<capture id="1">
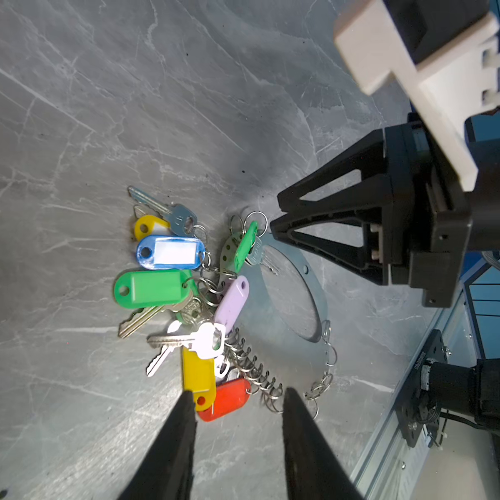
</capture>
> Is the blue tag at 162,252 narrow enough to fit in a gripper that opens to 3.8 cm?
Yes.
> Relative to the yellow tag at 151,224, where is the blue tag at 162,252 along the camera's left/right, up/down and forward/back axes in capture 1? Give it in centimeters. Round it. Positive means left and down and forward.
[-1, 2, 0]
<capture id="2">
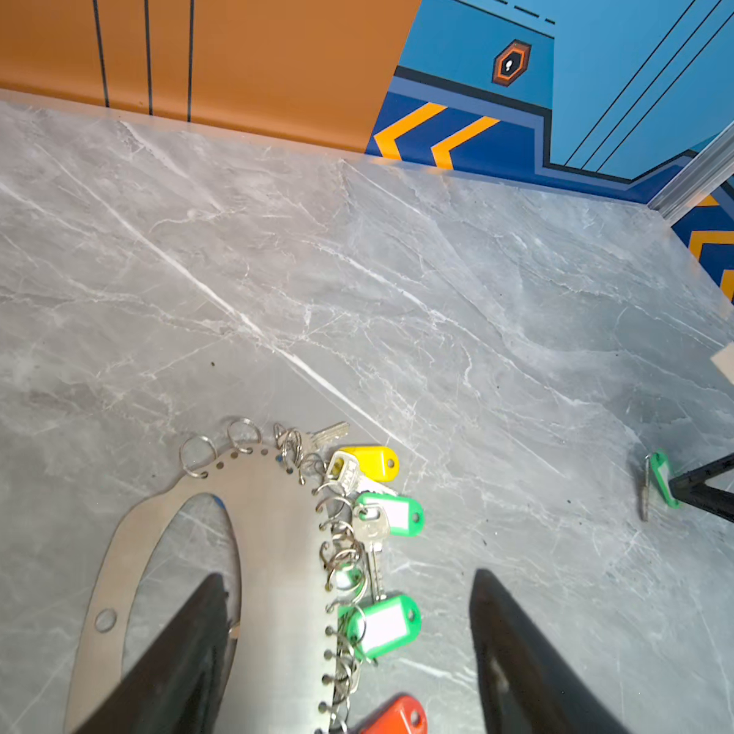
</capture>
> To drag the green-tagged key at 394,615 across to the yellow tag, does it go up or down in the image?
up
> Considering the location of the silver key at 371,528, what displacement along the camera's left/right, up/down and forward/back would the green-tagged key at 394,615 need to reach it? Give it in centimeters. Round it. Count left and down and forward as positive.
[1, -4, 2]
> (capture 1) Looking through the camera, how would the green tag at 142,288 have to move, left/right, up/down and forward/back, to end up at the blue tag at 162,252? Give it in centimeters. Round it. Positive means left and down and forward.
[-1, -2, 1]
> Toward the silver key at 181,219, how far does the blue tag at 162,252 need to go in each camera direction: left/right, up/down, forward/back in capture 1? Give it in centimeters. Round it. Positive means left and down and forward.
[-1, -2, 2]
